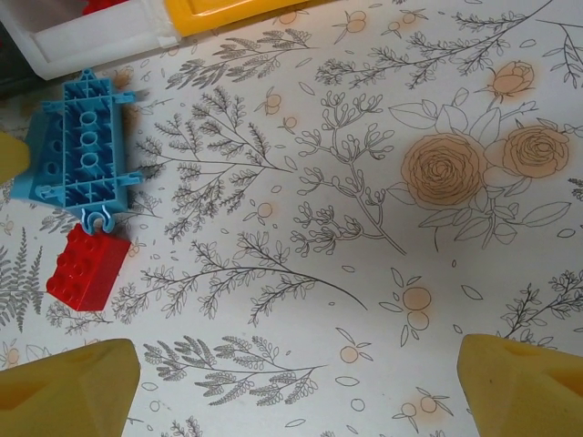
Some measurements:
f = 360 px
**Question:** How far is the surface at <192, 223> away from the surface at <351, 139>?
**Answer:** 10.8 cm.

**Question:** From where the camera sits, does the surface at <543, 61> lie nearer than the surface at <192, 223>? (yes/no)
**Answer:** Yes.

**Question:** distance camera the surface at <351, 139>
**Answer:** 19.7 cm.

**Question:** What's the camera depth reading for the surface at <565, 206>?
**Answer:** 15.6 cm.

